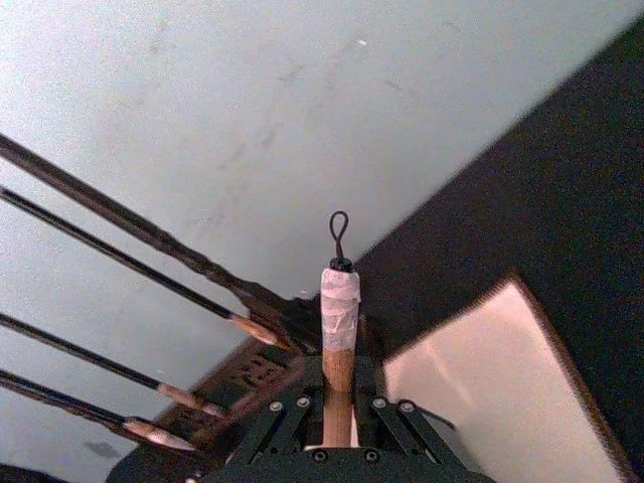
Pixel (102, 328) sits 56.0 centimetres from the camera.
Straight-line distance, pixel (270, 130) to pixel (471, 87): 18.5 centimetres.
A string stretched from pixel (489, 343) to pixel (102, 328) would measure 52.0 centimetres.
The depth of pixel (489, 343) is 26.0 centimetres.
